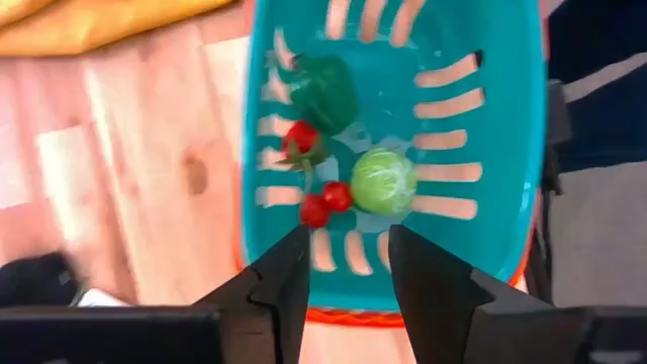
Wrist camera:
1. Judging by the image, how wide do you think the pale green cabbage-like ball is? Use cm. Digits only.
4.8
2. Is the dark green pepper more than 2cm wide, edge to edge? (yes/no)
yes
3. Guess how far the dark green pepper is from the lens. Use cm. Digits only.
23.0
